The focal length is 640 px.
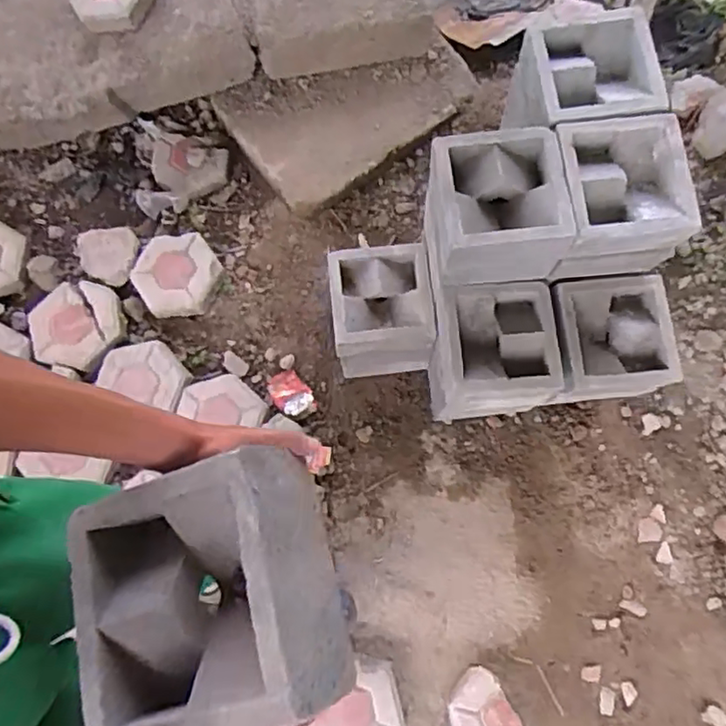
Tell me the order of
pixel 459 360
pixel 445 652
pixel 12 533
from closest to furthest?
pixel 12 533 < pixel 459 360 < pixel 445 652

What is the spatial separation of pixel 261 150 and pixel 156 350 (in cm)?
54.2

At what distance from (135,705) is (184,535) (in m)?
0.140

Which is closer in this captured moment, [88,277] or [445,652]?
[445,652]

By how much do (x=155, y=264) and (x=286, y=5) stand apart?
2.176 ft

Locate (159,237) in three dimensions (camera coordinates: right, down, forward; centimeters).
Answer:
(-48.7, -30.4, 152.0)

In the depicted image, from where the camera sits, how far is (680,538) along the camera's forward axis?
1.408 metres

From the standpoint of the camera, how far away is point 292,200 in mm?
1533

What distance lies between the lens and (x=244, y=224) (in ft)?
5.179

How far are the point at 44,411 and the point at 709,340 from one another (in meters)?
1.447

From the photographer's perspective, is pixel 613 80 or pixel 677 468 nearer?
pixel 613 80

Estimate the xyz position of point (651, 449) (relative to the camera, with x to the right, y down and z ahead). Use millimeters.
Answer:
(661, 195, 1461)

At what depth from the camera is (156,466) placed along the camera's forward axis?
555 millimetres

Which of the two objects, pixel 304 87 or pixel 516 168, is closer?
pixel 516 168

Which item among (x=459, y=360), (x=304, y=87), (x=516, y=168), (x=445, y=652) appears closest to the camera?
(x=516, y=168)

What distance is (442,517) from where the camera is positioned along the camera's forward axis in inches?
56.64

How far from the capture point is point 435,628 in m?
1.372

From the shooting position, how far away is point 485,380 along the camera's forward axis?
109.8 centimetres

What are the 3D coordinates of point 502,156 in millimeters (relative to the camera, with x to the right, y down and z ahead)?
(226, -333, 996)

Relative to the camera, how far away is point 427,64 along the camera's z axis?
1508 mm

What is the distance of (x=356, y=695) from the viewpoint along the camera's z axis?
4.148 ft

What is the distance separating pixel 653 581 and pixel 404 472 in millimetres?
576

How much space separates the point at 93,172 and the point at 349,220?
65.2 centimetres
